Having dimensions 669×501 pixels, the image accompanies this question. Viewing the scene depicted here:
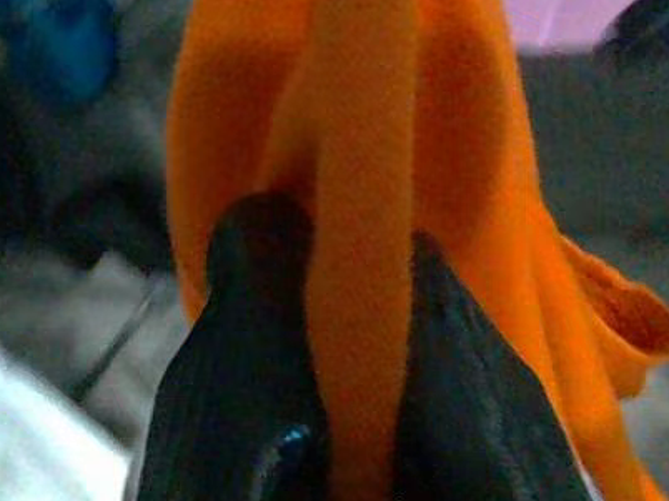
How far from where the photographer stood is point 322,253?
63 mm

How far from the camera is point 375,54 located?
6.3 centimetres

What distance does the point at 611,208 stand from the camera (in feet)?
3.17

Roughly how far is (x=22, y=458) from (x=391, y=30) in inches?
34.44

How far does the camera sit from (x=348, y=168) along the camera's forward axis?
0.205 ft

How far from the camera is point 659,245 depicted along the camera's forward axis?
1.02m

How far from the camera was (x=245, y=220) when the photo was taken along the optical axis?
3.01 inches

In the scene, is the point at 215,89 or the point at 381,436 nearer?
the point at 381,436

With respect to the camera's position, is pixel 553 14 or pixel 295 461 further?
pixel 553 14

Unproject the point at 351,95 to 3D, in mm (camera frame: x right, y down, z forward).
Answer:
(2, -15, 63)

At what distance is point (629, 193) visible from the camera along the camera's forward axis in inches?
36.78

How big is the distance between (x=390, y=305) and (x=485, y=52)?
3.9 centimetres

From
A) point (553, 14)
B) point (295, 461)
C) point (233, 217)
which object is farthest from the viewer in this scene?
point (553, 14)

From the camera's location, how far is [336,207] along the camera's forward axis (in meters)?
0.06

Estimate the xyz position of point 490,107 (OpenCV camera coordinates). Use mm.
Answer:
(20, -18, 87)

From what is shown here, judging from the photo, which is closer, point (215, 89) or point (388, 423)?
point (388, 423)

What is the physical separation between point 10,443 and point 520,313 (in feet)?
2.74

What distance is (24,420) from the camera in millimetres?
832

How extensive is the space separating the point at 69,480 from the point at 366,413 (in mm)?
913

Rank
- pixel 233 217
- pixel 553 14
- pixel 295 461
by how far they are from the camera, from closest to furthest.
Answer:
pixel 295 461, pixel 233 217, pixel 553 14

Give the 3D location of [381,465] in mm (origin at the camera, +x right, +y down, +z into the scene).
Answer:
(4, 19, 61)

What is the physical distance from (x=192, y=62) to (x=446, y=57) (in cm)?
3.8

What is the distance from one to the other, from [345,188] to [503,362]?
0.02 meters
